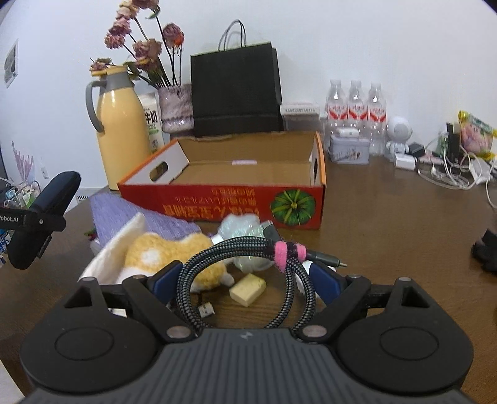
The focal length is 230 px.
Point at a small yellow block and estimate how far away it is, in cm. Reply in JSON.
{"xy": [251, 286], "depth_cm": 21.3}
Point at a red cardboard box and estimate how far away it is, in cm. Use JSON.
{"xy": [271, 176], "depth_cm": 45.3}
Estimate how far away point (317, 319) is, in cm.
6.3
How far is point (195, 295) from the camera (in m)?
0.22
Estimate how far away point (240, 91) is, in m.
0.57
